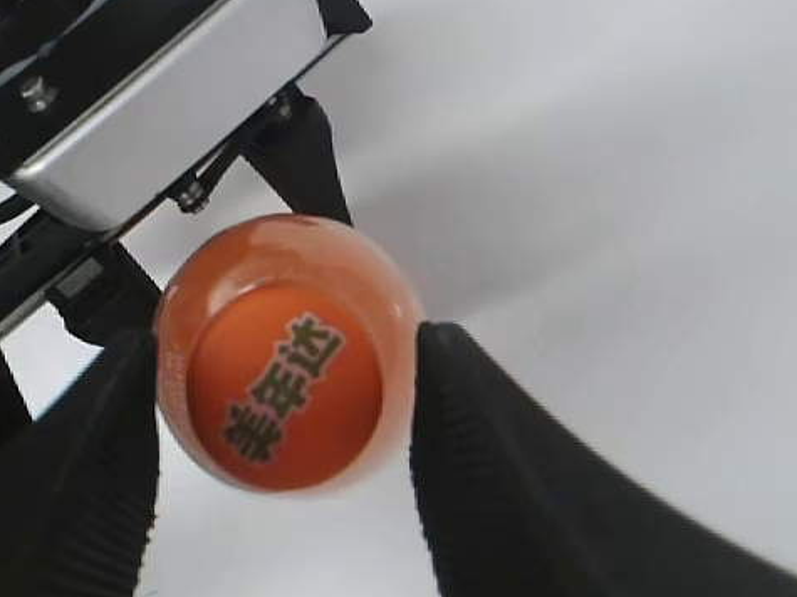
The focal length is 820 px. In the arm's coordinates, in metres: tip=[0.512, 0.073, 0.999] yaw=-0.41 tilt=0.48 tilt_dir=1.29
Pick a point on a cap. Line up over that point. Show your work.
Cap: pixel (284, 383)
Spot straight below the gripper: (288, 390)
Gap right in the image ≈ -0.001 m
Gap up in the image ≈ 0.002 m
Image right, in the arm's axes = (cos(yaw), sin(yaw)) = (cos(-0.41), sin(-0.41)) = (0.917, -0.399)
Image up, in the arm's axes = (-sin(yaw), cos(yaw)) = (0.399, 0.917)
Move = gap right × image right + gap up × image up = -0.001 × (0.917, -0.399) + 0.002 × (0.399, 0.917) = (0.000, 0.002) m
Goal = tip + move = (0.512, 0.073) + (0.000, 0.002) = (0.512, 0.075) m
Distance to move = √(0.000² + 0.002²) = 0.002 m
Lined up before the move (within 0.02 m)? 0.002 < 0.02, so yes
